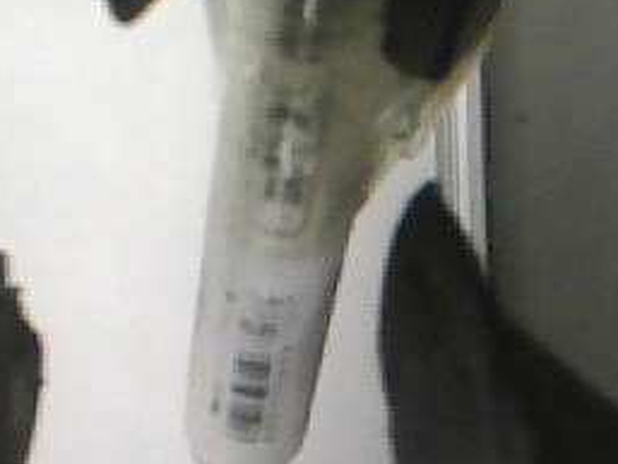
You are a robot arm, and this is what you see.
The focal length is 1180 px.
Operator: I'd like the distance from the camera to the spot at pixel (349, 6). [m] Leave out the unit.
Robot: 0.085
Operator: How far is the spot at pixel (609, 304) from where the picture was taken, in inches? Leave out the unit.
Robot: 41.9
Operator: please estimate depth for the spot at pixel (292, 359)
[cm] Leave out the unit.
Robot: 12.6
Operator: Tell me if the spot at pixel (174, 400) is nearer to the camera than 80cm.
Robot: yes
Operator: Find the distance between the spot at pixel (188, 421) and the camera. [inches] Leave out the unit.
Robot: 5.4
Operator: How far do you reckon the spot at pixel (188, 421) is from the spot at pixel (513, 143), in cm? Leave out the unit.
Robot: 100.0
